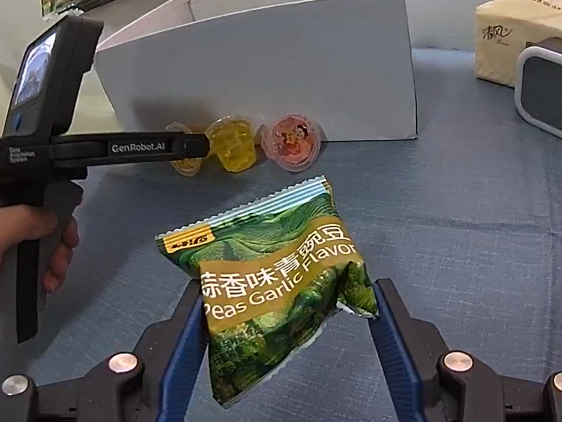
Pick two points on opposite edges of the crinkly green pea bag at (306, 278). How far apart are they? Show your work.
Actual span: about 5.0 cm
Endpoints: (205, 316), (362, 258)
Span in the image = sqrt((362 - 205)^2 + (316 - 258)^2) = 167 px
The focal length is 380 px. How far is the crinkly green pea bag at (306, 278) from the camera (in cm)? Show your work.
Distance = focal length * actual span / span in the image = 380 * 5.0 / 167 = 11.4 cm
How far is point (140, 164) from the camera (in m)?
0.364
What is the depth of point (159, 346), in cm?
8.4
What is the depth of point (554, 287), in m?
0.166
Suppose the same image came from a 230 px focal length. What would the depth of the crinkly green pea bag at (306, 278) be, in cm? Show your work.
Distance = focal length * actual span / span in the image = 230 * 5.0 / 167 = 6.9 cm
